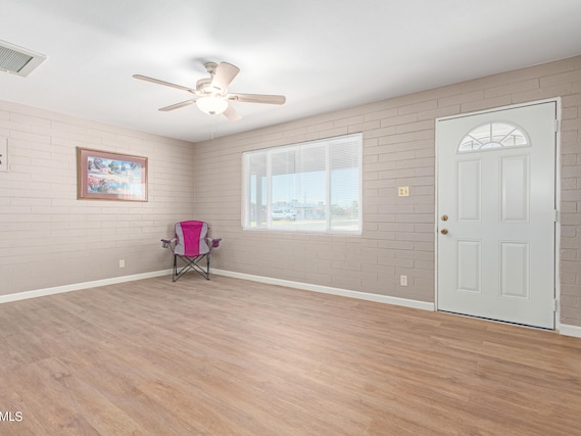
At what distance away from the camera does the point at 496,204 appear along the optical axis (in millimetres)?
3211

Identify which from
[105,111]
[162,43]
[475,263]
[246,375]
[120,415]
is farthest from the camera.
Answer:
[105,111]

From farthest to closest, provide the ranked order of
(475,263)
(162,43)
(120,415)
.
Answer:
(475,263)
(162,43)
(120,415)

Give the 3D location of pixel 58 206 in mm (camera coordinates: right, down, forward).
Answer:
(-3304, -159, 4206)

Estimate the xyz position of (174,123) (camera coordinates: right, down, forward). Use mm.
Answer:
(-1841, -1493, 4732)

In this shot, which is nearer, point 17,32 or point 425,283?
point 17,32

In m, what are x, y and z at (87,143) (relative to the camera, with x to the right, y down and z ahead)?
(-3.09, -1.13, 4.50)

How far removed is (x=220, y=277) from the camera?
5.42 metres

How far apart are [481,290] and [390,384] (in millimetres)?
1891

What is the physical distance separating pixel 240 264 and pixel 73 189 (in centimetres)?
281

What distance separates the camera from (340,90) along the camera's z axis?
358 cm

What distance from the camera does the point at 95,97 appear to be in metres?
3.65

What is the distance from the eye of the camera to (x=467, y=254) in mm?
3380

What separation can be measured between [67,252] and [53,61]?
106 inches

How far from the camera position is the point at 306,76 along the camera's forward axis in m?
3.20

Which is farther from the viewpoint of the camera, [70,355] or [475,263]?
[475,263]

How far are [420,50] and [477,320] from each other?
2717mm

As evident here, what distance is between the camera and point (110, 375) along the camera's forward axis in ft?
6.76

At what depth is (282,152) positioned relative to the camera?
4920 mm

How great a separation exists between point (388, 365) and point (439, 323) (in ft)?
3.92

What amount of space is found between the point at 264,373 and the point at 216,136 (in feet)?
14.7

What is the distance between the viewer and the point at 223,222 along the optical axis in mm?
5614

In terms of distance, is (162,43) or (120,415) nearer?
(120,415)
